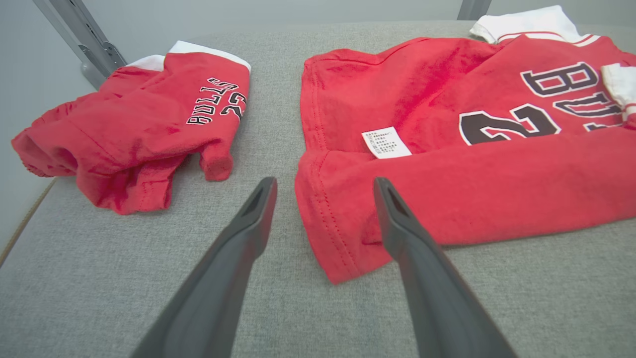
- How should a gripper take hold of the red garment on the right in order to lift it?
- Gently pinch a raised fabric edge.
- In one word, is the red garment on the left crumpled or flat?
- Crumpled
- I need to know which is nearer the camera, the spot at pixel [134, 129] or the point at [346, 202].
- Closer: the point at [346, 202]
- Could you work out the distance between the spot at pixel [134, 129] and the point at [567, 152]?
- Around 28.4 cm.
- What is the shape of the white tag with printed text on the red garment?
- The white tag is approximately rectangular.
- Give the depth of the white label at pixel [386, 142] relative to the camera.
- 17.7 cm or so.
